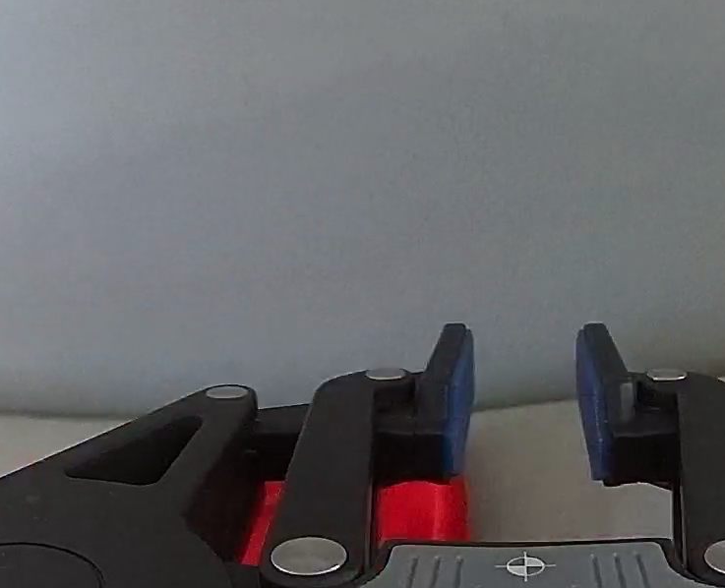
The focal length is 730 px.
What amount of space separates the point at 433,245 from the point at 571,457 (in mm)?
74

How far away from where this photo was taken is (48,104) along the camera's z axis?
0.24m

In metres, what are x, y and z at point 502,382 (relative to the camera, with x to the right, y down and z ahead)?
(0.042, 0.027, 0.220)

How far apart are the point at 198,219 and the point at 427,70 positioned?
9.0 centimetres

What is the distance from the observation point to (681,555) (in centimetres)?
5.9

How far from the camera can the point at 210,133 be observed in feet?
0.74

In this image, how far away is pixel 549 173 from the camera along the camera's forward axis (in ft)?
0.66

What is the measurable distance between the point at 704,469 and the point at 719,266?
0.471ft

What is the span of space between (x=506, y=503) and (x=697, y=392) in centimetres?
10.0

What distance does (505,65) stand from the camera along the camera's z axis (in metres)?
0.19

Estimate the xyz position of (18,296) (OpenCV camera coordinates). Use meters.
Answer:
(-0.141, 0.006, 0.275)

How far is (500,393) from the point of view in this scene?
0.22 meters

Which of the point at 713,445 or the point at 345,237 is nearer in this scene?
the point at 713,445

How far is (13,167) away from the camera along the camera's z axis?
257 mm

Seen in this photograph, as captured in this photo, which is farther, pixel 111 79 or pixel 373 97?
pixel 111 79

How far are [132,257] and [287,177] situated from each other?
69 mm

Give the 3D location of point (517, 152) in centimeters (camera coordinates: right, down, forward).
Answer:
(4.4, -4.0, 20.1)

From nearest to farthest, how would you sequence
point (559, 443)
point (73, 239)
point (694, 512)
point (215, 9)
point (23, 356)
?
point (694, 512)
point (559, 443)
point (215, 9)
point (73, 239)
point (23, 356)

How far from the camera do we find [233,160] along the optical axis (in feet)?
0.74

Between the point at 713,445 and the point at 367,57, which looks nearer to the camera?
the point at 713,445

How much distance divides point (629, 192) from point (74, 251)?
0.19 m

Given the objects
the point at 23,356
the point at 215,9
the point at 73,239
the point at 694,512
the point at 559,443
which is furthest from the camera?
the point at 23,356

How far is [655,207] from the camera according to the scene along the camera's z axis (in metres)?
0.20
